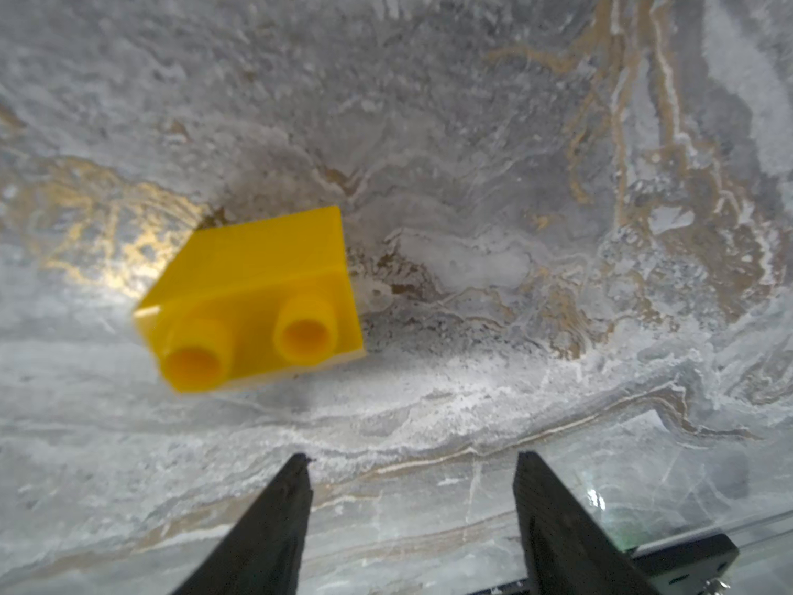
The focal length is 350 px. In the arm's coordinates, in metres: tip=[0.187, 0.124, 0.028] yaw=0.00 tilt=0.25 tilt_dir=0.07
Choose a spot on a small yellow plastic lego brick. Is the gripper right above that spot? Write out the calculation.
Small yellow plastic lego brick: at (246, 307)
Spot straight below the gripper: (403, 411)
Error right in the picture ≈ -0.030 m
Error up in the picture ≈ 0.058 m
Picture right, in the arm's axes = (cos(yaw), sin(yaw)) = (cos(0.00), sin(0.00)) = (1.000, 0.000)
Picture up, in the arm's axes = (-sin(yaw), cos(yaw)) = (0.000, 1.000)
Move = error right × picture right + error up × picture up = -0.030 × (1.000, 0.000) + 0.058 × (0.000, 1.000) = (-0.030, 0.058) m
Target = tip + move = (0.187, 0.124) + (-0.030, 0.058) = (0.157, 0.182) m
Distance to move = √((-0.030)² + 0.058²) = 0.065 m
Lined up (within 0.02 m)? 0.065 ≥ 0.02, so no
